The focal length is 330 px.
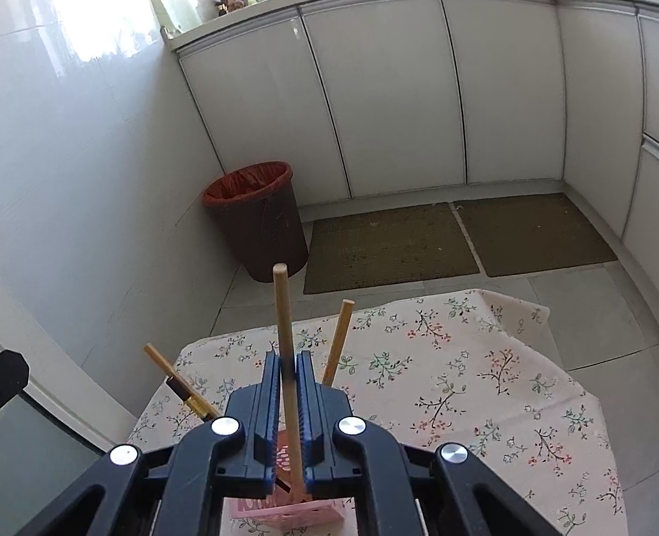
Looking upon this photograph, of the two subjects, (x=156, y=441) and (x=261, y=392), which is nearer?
(x=261, y=392)

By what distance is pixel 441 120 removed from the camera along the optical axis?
0.89 metres

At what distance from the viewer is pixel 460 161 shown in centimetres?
97.5

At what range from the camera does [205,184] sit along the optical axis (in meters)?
0.93

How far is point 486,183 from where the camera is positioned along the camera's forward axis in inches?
40.50

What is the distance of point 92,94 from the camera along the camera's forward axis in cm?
47.6

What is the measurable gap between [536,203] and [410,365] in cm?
97.5

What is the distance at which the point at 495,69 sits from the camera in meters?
0.76

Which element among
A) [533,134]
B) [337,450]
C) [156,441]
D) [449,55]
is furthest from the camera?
[533,134]

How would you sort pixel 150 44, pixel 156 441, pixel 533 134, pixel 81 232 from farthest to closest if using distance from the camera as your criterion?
pixel 533 134 > pixel 150 44 > pixel 81 232 > pixel 156 441

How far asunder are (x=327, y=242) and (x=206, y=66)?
69.2 centimetres

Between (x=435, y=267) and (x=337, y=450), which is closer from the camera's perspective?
(x=337, y=450)

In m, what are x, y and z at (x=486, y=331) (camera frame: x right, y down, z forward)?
(0.195, 0.075, 0.364)

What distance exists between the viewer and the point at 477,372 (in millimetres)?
341

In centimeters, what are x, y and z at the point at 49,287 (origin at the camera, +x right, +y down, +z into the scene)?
(-44.6, 2.6, 38.3)

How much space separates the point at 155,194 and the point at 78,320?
0.37 m

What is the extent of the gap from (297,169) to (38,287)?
0.84 m

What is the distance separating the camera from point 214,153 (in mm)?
1001

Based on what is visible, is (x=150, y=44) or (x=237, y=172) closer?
(x=150, y=44)

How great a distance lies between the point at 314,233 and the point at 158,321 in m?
0.62

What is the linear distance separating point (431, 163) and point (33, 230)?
41.49 inches

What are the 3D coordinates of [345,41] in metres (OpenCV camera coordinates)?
(0.065, -0.634, 0.758)

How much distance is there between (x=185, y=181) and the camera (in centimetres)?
82.0
